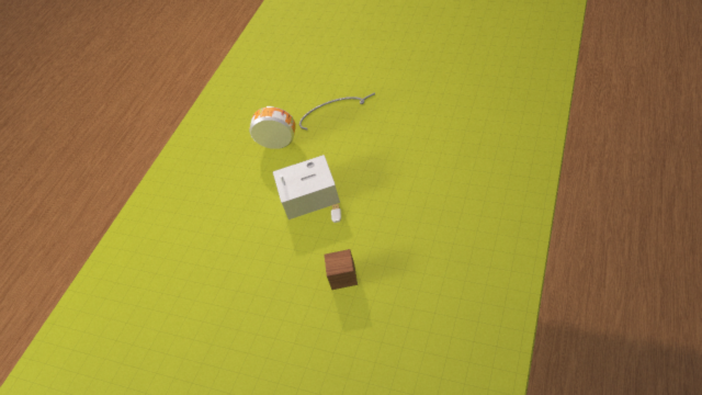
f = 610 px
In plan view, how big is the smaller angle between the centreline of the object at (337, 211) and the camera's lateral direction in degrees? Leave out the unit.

85

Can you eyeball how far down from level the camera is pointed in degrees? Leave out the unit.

49

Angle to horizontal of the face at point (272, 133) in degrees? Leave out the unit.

90

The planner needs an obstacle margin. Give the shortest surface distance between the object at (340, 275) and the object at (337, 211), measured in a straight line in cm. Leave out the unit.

9.0

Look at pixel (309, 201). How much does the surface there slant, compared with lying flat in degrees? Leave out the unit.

90

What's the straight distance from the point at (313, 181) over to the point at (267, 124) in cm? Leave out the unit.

16.6

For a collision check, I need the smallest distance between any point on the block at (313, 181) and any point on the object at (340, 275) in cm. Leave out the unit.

12.7

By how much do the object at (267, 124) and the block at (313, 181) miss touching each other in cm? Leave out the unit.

8.9

